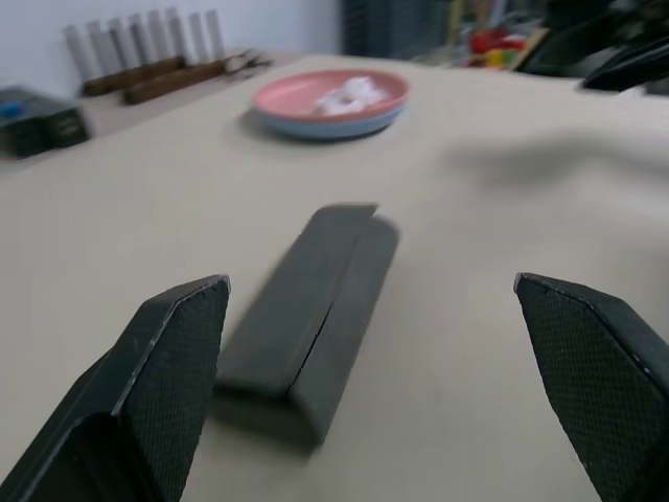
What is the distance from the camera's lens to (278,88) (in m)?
0.556

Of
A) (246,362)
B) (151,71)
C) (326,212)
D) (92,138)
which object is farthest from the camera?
(151,71)

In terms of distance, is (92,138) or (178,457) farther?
(92,138)

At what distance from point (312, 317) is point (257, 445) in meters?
0.061

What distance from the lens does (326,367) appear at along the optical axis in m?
0.184

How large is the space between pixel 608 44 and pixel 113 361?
37.3 cm

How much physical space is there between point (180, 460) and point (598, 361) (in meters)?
0.074

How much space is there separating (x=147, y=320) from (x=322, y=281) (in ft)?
0.491

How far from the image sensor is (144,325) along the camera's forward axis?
0.226 ft

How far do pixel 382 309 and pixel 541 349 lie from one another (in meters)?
0.163

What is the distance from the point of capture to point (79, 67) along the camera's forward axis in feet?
2.119

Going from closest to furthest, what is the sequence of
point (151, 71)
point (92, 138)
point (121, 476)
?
1. point (121, 476)
2. point (92, 138)
3. point (151, 71)

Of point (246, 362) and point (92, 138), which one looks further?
point (92, 138)

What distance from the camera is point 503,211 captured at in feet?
1.087

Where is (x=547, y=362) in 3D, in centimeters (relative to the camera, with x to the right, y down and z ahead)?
(4.6, 2.4, 8.9)

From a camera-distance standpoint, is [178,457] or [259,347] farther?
[259,347]

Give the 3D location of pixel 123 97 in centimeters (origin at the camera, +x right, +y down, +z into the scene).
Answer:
(-31.5, -23.2, 61.1)

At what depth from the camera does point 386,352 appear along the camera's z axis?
22.3cm

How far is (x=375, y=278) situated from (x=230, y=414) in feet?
0.367

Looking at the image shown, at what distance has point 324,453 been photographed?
178mm

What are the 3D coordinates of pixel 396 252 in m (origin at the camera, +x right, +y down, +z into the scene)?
(0.045, 0.000, 0.296)

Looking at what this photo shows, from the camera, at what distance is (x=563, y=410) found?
0.267ft

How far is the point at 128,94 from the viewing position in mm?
610
